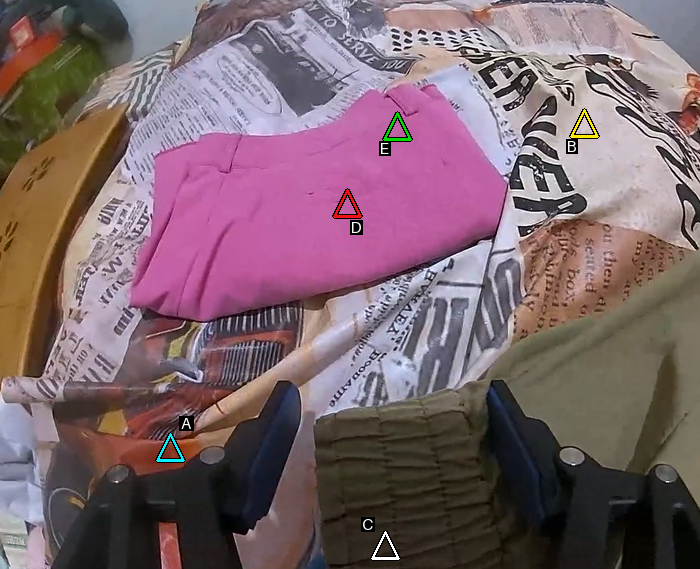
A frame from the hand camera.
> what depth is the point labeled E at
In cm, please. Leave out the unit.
24
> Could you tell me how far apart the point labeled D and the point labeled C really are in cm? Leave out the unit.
19
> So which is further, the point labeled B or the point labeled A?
point labeled B
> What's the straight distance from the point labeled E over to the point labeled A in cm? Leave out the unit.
25
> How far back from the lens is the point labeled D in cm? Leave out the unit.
22
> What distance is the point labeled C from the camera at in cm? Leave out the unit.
7
